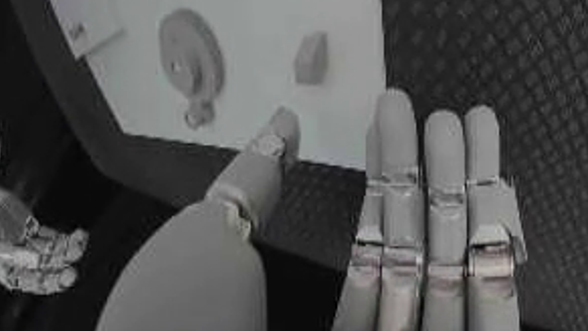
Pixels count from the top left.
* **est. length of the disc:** 74 millimetres
